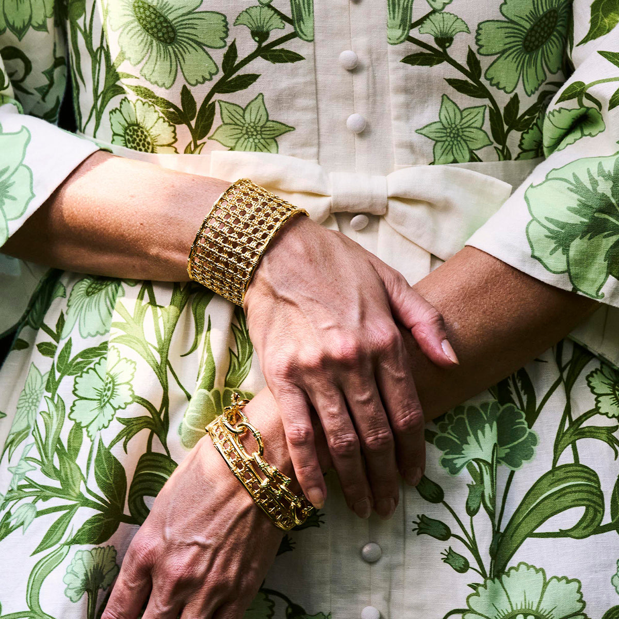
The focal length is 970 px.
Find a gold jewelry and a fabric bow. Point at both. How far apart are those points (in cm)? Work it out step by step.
Gold jewelry: at (257, 468), depth ≈ 49.2 cm
Fabric bow: at (390, 195), depth ≈ 55.2 cm
Offset in the image plane ≈ 16.2 cm
Depth offset = 55.2 - 49.2 = 6.0 cm
Straight-line distance = sqrt(offset in the image plane^2 + depth offset^2) = sqrt(16.2^2 + 6.0^2) = 17.3 cm
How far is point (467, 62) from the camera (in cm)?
55.6
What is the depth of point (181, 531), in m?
0.495
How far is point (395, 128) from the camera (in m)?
0.559
